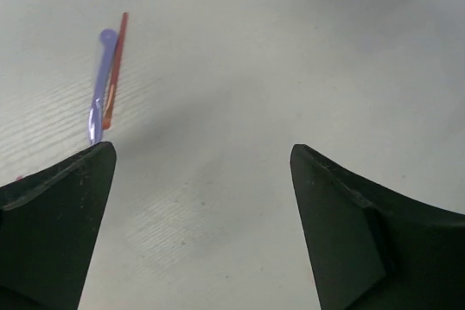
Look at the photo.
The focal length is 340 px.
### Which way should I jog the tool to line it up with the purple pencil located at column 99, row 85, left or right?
left

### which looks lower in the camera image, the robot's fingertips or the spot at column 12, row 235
the spot at column 12, row 235

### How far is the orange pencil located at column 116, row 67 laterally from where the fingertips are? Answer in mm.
82 millimetres left

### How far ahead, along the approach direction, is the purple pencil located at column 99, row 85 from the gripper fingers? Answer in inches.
4.8 inches

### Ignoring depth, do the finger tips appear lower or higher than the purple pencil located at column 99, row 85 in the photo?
lower

